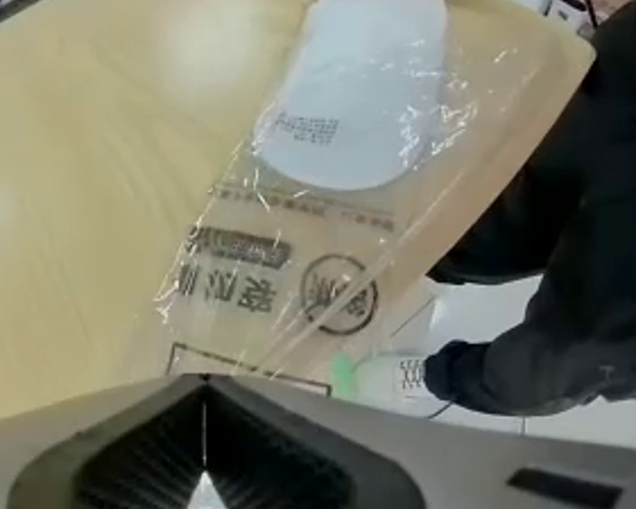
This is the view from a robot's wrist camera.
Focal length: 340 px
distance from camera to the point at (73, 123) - 207 millimeters
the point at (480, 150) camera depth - 232 millimeters
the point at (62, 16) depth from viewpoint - 283 millimeters
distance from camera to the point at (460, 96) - 255 millimeters
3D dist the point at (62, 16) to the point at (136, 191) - 341 millimeters
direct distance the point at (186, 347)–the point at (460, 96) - 260 millimeters
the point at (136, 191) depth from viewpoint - 187 millimeters
